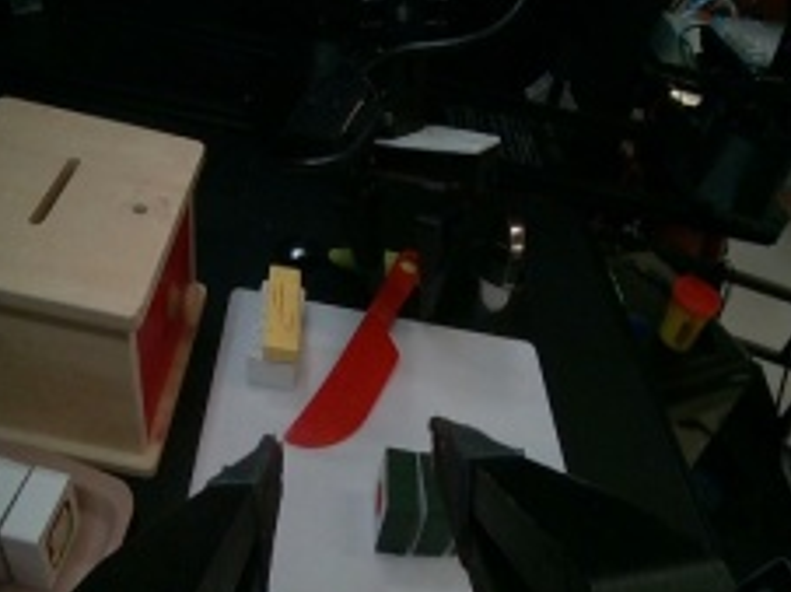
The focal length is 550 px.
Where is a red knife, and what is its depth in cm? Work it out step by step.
Position in the image: (362, 376)
Edges: (349, 346), (390, 372)
Span in the image = √((390 − 349)² + (372 − 346)²) = 49 px
True span ≈ 3.9 cm
Depth = focal length × true span / span in the image = 550 × 3.9 / 49 = 43.8 cm
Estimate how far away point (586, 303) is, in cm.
56.7
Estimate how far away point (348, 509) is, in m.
0.383
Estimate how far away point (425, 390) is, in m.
0.460
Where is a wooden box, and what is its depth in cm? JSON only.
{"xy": [54, 296], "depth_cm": 30.1}
